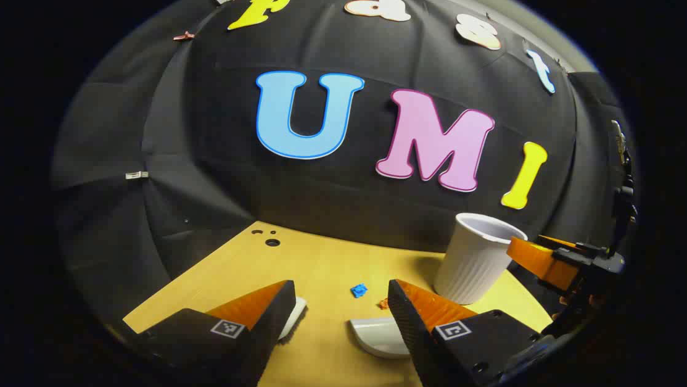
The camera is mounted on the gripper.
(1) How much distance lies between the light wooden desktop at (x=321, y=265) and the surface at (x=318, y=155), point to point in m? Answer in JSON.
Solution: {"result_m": 0.378}
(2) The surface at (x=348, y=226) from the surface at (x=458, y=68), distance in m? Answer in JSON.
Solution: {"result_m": 0.725}
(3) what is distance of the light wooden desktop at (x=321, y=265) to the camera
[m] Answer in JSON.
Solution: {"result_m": 0.566}
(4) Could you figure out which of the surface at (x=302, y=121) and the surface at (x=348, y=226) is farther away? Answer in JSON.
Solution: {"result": "surface at (x=348, y=226)"}
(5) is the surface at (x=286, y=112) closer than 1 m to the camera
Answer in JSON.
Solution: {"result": true}
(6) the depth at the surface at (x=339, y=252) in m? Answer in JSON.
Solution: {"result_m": 0.659}
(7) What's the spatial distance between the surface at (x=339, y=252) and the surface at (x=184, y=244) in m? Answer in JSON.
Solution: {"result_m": 0.601}
